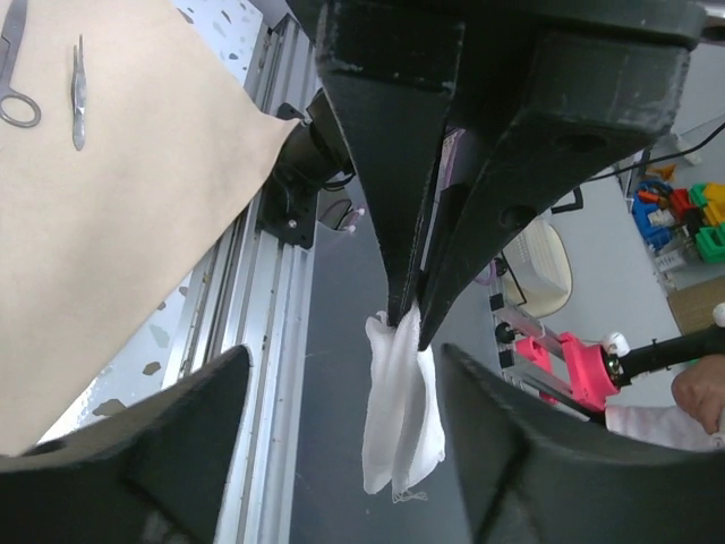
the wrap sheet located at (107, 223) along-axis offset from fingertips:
173 mm
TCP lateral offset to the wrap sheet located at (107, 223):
left by 192 mm
